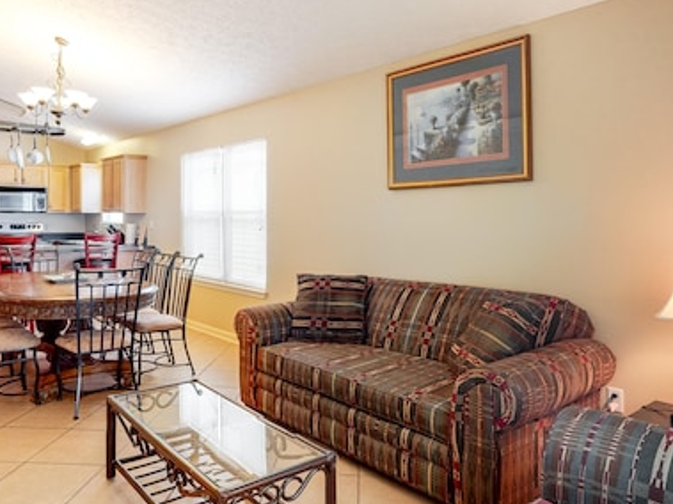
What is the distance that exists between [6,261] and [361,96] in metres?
4.20

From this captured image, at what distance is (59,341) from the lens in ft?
10.7

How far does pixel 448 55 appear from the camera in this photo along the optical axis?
10.8 ft

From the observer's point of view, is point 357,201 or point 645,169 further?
point 357,201

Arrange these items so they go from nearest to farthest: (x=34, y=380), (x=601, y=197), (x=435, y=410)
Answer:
(x=435, y=410) → (x=601, y=197) → (x=34, y=380)

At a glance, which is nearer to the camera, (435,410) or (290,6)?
(435,410)

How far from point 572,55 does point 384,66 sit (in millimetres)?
1213

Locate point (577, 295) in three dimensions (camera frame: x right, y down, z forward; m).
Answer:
(1.24, 0.22, 2.90)

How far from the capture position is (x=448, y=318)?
3.05 meters

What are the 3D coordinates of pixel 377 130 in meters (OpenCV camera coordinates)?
(0.27, -0.88, 3.73)

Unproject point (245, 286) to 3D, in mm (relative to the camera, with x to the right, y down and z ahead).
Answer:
(-912, 335, 4912)

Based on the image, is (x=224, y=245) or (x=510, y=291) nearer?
(x=510, y=291)

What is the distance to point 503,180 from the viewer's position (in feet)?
10.2

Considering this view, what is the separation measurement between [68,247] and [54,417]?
320cm

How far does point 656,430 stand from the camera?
1600 mm

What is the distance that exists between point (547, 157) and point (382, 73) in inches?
51.2

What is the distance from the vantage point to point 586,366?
2.50 m

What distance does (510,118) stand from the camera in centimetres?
307

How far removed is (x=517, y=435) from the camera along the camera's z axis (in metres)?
2.17

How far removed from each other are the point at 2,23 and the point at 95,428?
3.40 metres

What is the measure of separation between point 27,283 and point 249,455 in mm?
2626

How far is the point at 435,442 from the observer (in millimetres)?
2295

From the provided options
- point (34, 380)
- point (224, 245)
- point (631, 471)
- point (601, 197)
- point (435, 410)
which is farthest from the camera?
point (224, 245)
